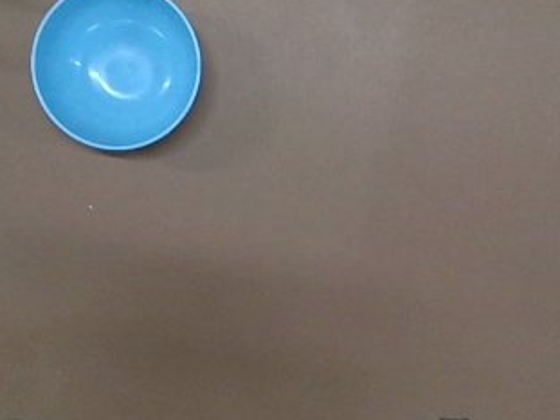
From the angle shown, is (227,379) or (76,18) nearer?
(76,18)

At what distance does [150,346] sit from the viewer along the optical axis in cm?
62.7

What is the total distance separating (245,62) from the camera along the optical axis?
596mm

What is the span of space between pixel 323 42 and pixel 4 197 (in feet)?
1.010

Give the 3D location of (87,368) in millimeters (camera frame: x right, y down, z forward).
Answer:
(-171, 140, 628)

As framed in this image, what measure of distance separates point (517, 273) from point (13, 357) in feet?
1.494

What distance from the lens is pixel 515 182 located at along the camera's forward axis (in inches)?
24.28

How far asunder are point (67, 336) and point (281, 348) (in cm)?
19.0

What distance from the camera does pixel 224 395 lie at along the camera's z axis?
63.5cm

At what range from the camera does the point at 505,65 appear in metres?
0.603

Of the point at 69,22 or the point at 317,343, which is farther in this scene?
the point at 317,343

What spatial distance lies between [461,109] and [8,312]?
0.437 meters

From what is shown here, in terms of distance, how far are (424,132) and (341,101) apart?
7.8 centimetres

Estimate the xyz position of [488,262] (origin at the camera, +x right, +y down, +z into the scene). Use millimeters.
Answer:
(186, 46, 626)

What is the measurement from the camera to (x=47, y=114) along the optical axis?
0.598 metres

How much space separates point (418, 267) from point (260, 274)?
0.141 m

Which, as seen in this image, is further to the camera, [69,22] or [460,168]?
[460,168]

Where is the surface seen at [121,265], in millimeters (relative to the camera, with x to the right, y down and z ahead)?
(-139, 48, 617)

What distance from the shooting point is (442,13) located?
1.953ft

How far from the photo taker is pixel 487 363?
2.092 feet

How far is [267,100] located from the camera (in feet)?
1.972
